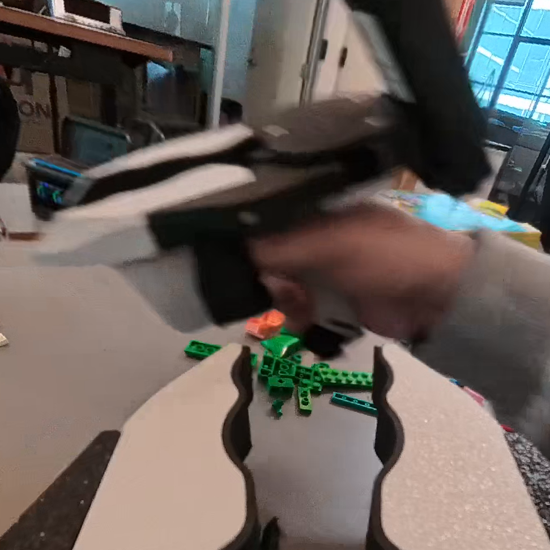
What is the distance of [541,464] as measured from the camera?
7.5 centimetres

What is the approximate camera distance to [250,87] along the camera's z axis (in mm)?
5213

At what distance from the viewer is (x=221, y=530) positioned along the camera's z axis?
0.07 meters

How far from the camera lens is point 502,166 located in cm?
445.2

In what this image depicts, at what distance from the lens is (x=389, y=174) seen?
177 millimetres

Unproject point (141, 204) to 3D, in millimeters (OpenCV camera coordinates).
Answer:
(-47, -22, 179)

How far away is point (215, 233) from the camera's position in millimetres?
174

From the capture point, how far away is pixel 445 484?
0.07 meters

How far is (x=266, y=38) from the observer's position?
495.9cm

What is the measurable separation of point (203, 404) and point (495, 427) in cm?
6.2

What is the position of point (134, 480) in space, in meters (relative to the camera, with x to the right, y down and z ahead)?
(-0.025, 0.037, 0.077)

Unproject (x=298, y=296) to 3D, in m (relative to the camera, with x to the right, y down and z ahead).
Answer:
(0.011, 0.012, 0.207)

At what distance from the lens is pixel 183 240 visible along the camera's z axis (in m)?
0.17
